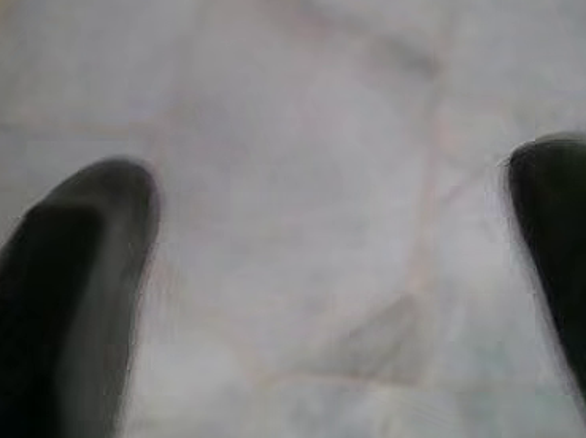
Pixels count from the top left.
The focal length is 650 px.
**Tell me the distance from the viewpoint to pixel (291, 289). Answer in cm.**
67.0

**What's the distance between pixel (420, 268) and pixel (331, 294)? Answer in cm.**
9.6

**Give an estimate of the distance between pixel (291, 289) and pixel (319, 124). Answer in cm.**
17.1

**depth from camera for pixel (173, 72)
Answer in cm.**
62.6

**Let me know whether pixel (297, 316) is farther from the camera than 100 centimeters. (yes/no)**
No

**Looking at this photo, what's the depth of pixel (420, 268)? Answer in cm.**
68.9

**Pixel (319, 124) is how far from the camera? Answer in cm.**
65.6

